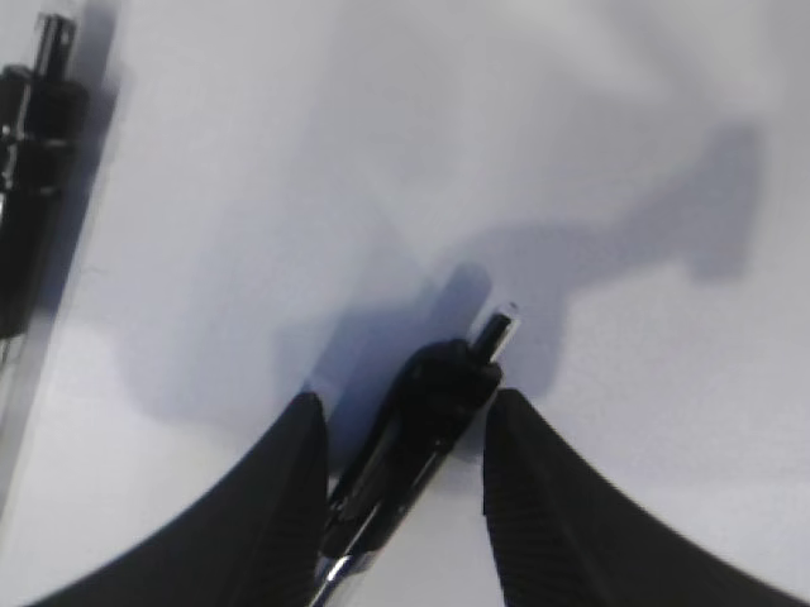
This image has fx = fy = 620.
**Question:** Operator question: how far should I jog the arm left/right and up/down to center on the black pen at (x=43, y=106) in centimeters?
**Answer:** left: 5.2 centimetres, up: 5.9 centimetres

